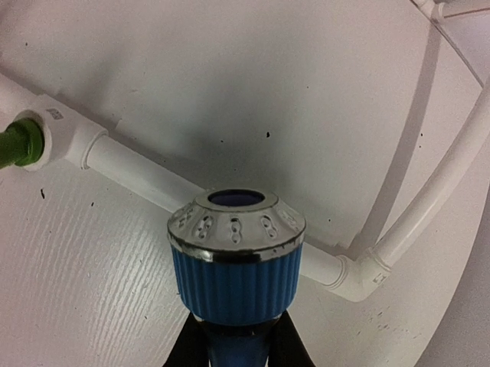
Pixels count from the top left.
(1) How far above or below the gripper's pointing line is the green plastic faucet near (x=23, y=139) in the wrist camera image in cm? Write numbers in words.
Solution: up by six centimetres
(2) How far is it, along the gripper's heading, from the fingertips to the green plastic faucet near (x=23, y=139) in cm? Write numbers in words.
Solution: five centimetres
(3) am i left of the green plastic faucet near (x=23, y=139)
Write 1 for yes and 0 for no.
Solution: 0
